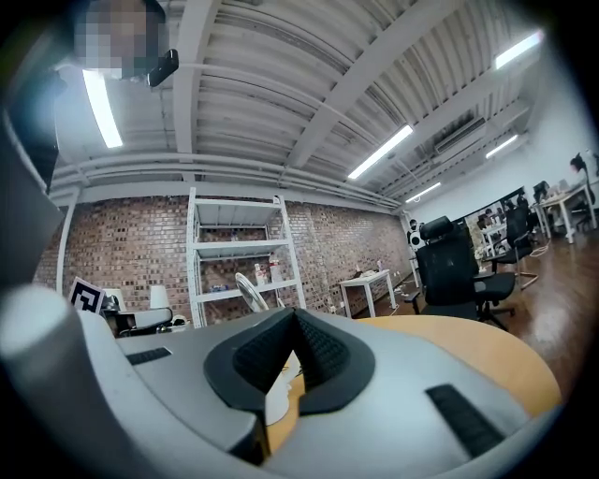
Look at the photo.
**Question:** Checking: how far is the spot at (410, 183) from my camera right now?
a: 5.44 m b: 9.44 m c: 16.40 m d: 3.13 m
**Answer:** d

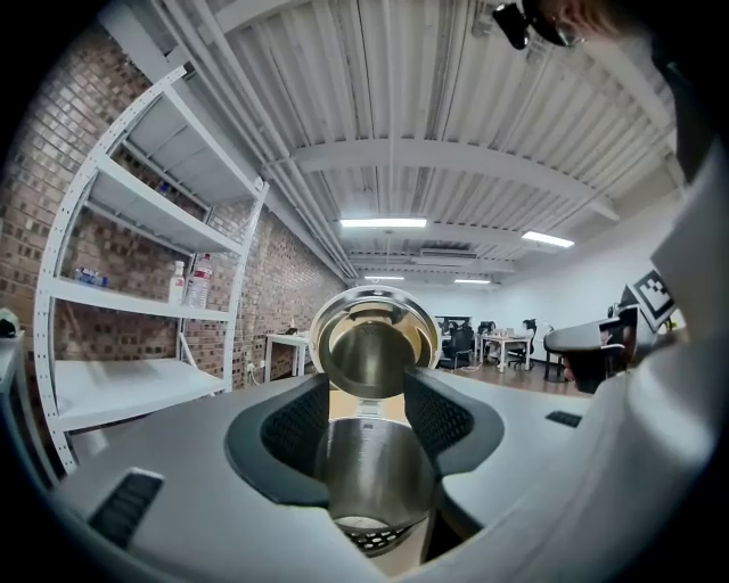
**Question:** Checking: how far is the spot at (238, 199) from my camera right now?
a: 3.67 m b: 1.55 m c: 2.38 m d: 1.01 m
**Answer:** d

